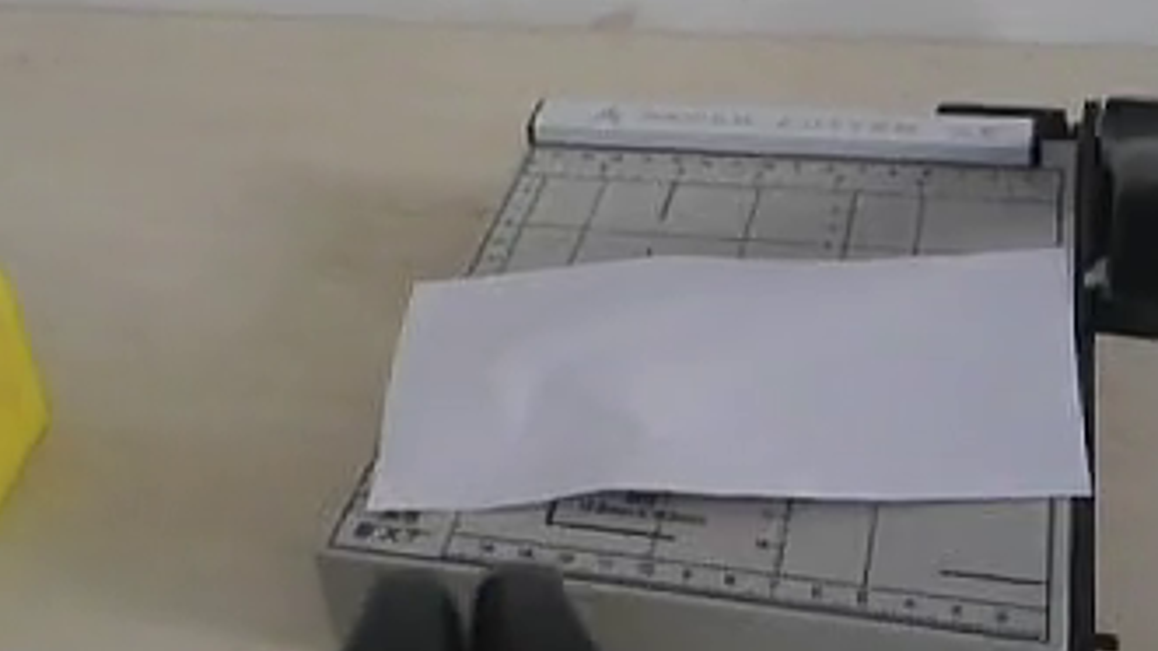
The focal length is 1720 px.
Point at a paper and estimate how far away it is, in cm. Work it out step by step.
Pixel: (715, 376)
Edge pixels: (390, 390), (1076, 373)
Size in the image = √((1076 - 390)² + (390 - 373)²) = 686 px
Real size ≈ 18.3 cm
Distance from the camera = focal length · real size / size in the image = 1720 · 18.3 / 686 = 45.9 cm
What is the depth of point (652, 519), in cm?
42.7
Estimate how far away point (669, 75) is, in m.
0.704
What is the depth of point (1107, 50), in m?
0.675
